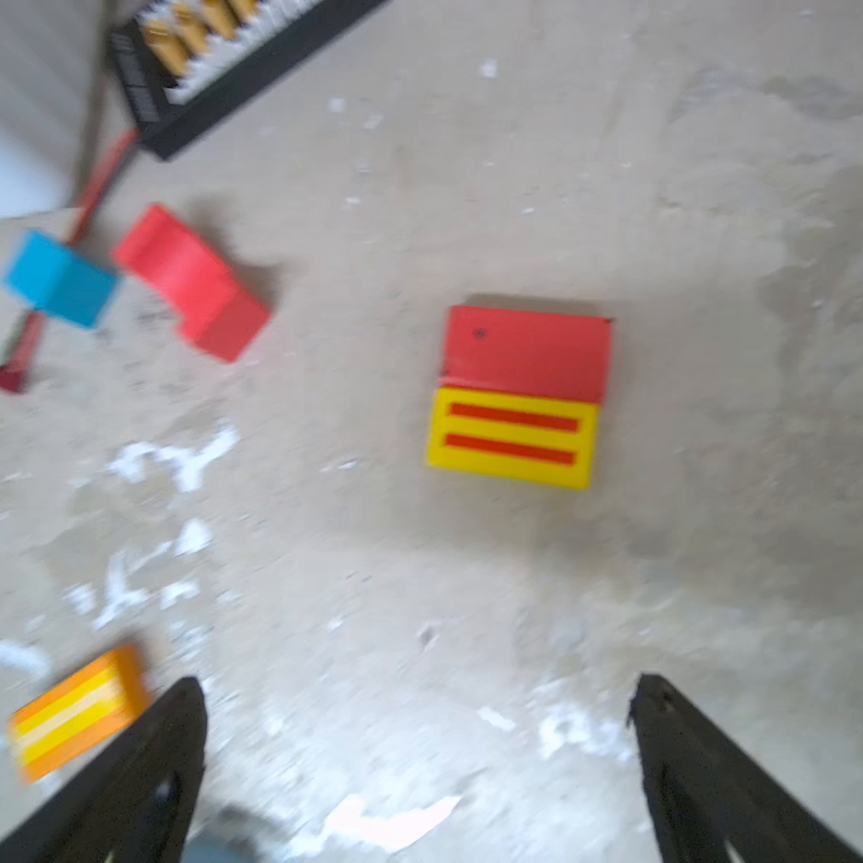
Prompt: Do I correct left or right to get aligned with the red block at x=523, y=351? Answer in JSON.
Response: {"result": "right"}

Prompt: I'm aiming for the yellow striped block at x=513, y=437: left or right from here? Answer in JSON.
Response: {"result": "right"}

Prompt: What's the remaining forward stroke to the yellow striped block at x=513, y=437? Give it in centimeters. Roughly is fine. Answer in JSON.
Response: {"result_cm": 9}

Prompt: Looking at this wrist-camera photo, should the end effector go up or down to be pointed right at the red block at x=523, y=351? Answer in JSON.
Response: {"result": "up"}

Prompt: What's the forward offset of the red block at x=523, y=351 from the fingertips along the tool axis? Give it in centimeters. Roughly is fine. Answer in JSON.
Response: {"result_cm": 11}

